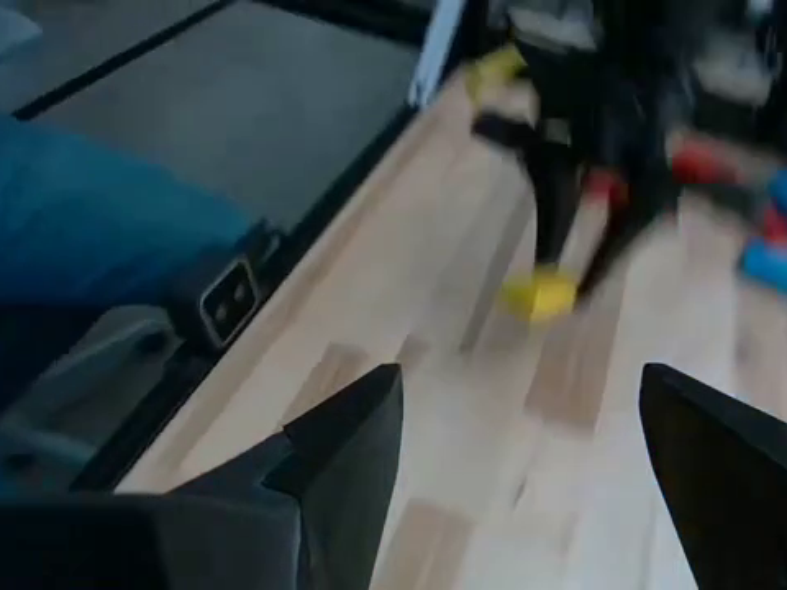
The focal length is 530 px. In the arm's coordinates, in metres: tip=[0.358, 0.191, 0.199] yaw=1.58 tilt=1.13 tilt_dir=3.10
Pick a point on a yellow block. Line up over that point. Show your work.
Yellow block: at (536, 295)
Spot straight below the gripper: below the picture
Error right in the picture ≈ 0.045 m
Error up in the picture ≈ 0.159 m
Picture right, in the arm's axes = (cos(yaw), sin(yaw)) = (cos(1.58), sin(1.58)) = (-0.009, 1.000)
Picture up, in the arm's axes = (-sin(yaw), cos(yaw)) = (-1.000, -0.009)
Move = error right × picture right + error up × picture up = 0.045 × (-0.009, 1.000) + 0.159 × (-1.000, -0.009) = (-0.159, 0.044) m
New position = tip + move = (0.358, 0.191) + (-0.159, 0.044) = (0.199, 0.235) m
Distance to move = √((-0.159)² + 0.044²) = 0.165 m
Lined up before moving (within 0.02 m)? 0.165 ≥ 0.02, so no
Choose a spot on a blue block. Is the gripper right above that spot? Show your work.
Blue block: at (769, 264)
Spot straight below the gripper: below the picture
Error right in the picture ≈ 0.258 m
Error up in the picture ≈ 0.262 m
Picture right, in the arm's axes = (cos(yaw), sin(yaw)) = (cos(1.58), sin(1.58)) = (-0.009, 1.000)
Picture up, in the arm's axes = (-sin(yaw), cos(yaw)) = (-1.000, -0.009)
Move = error right × picture right + error up × picture up = 0.258 × (-0.009, 1.000) + 0.262 × (-1.000, -0.009) = (-0.264, 0.256) m
New position = tip + move = (0.358, 0.191) + (-0.264, 0.256) = (0.094, 0.447) m
Distance to move = √((-0.264)² + 0.256²) = 0.368 m
Lined up (within 0.02 m)? 0.368 ≥ 0.02, so no
